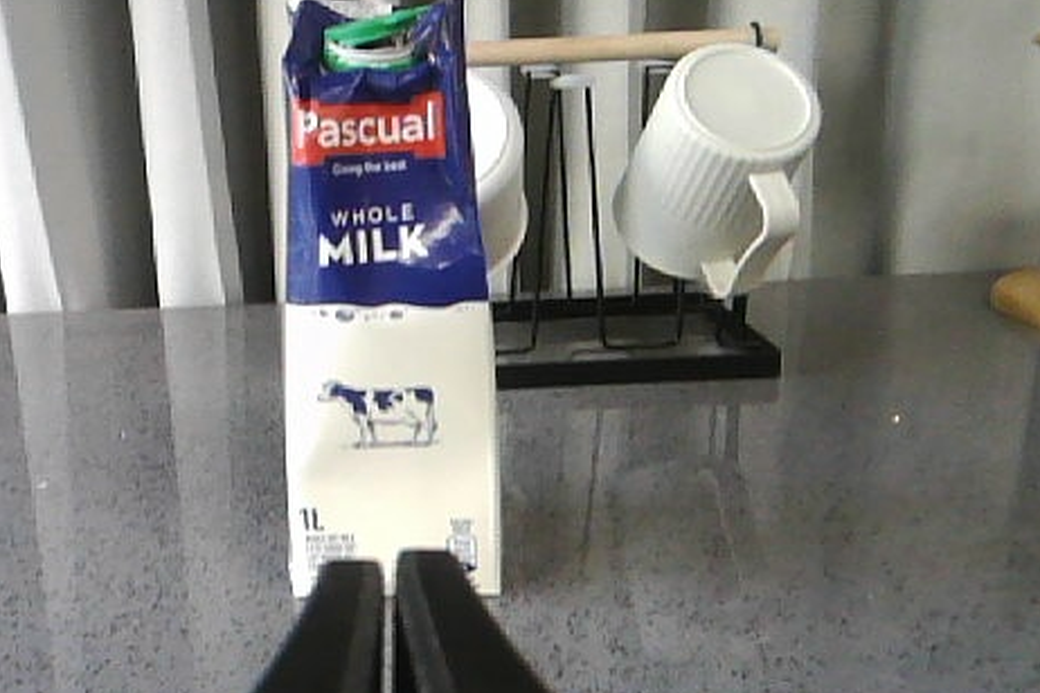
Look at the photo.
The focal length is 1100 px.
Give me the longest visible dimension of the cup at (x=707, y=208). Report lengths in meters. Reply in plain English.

End to end, the cup at (x=707, y=208) spans about 0.120 meters.

